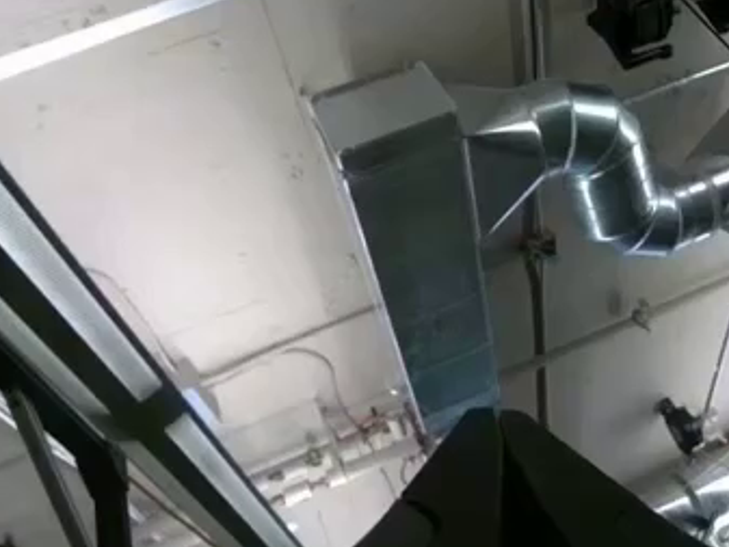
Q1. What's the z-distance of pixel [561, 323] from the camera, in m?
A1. Depth: 2.55 m.

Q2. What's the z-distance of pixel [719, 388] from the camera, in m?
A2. Depth: 3.13 m.

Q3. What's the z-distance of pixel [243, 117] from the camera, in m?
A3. Depth: 1.65 m.

